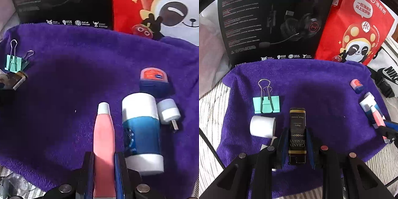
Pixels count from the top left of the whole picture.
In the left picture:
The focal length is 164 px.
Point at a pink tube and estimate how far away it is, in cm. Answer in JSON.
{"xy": [104, 137], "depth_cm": 12.3}
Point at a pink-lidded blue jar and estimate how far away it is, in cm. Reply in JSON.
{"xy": [154, 79], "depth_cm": 18.2}
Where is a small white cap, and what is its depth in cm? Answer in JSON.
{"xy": [168, 111], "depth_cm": 16.0}
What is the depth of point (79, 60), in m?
0.231
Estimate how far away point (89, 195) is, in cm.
8.0
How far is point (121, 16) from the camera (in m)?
0.213
